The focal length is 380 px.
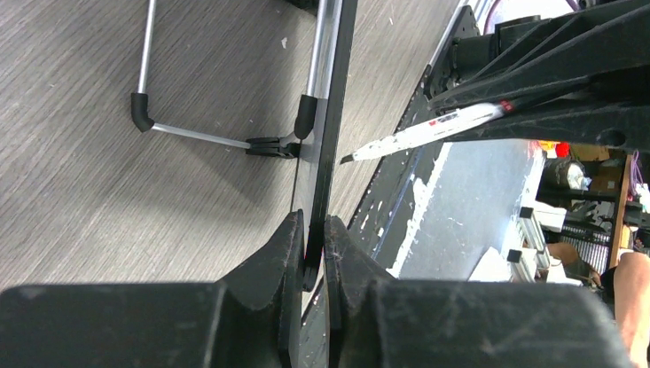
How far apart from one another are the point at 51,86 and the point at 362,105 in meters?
0.304

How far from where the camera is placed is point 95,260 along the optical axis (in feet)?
0.812

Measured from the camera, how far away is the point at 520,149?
870 mm

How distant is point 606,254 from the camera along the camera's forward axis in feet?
9.797

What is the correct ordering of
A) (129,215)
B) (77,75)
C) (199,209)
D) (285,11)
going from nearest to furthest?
(77,75), (129,215), (199,209), (285,11)

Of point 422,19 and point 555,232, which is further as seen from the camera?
point 555,232

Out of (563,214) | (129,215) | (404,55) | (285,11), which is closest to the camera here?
(129,215)

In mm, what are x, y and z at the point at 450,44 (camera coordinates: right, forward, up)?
(189, 573, 210)

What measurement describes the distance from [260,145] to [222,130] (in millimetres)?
37

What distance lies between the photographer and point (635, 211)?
9.392ft

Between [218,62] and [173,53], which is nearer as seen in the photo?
[173,53]

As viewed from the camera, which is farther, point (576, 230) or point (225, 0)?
point (576, 230)

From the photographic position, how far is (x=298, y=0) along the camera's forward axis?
348 millimetres

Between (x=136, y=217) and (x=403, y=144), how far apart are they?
0.634 ft

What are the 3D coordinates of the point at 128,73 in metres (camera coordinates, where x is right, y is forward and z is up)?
(-0.133, 0.253, 0.075)

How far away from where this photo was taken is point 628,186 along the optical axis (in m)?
2.925

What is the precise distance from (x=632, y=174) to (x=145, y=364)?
3781 mm

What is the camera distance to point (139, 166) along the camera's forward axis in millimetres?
263

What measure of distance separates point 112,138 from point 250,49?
0.136 m

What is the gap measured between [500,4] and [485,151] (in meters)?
0.288

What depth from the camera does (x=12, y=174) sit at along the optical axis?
21.2cm

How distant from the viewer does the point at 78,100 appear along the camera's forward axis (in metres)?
0.233

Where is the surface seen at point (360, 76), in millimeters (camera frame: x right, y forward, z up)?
(40, 437, 123)
